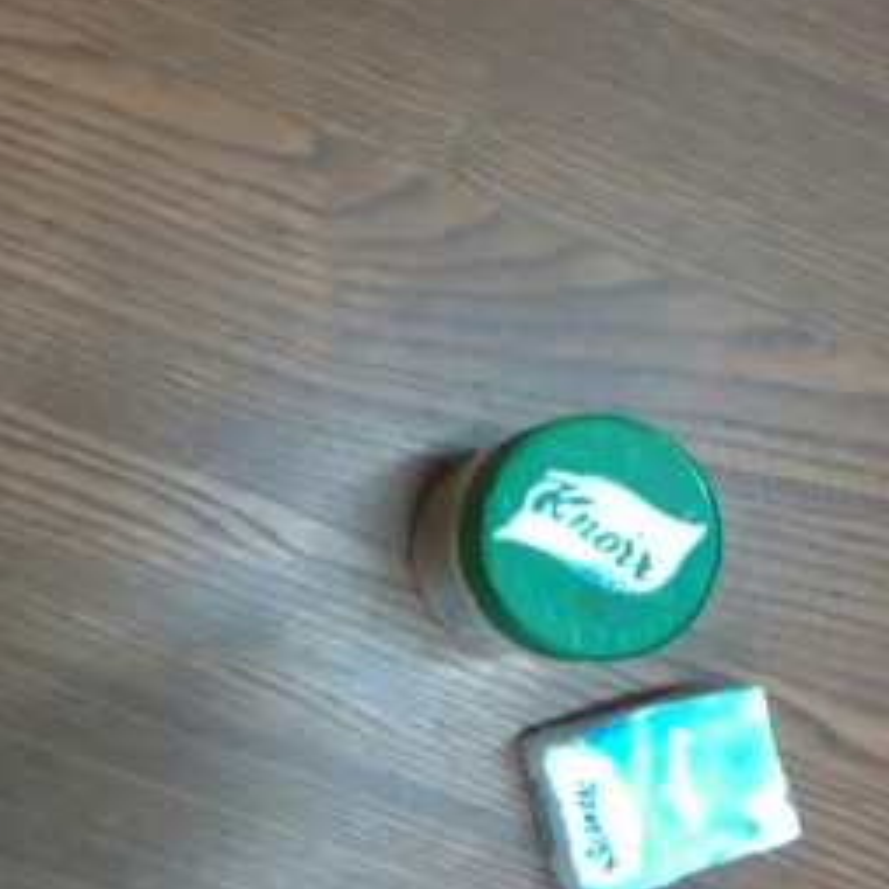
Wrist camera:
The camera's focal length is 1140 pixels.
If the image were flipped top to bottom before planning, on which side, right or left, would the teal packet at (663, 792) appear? Right
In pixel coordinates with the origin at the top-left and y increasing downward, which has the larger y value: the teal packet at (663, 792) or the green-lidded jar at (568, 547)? The teal packet
